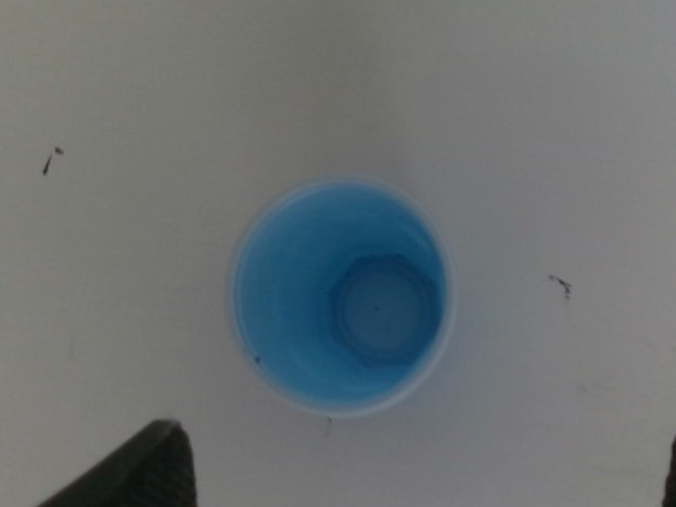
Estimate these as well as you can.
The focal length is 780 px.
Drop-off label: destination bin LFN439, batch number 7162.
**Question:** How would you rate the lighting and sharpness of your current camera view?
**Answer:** Dim and slightly soft

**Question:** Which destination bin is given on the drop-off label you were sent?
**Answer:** LFN439

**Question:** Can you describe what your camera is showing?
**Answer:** An open blue cup with a pale rim is seen from above on a light grey surface with a few small black marks, with dark gripper tips at the lower edges.

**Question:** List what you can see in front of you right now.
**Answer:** Blue cup, pale marked surface, dark gripper tips

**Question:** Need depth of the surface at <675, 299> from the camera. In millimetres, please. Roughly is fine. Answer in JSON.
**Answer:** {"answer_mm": 299}

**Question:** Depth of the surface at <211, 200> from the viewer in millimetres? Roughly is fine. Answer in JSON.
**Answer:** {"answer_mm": 319}

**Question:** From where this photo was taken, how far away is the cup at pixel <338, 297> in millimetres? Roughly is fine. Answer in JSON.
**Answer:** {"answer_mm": 312}

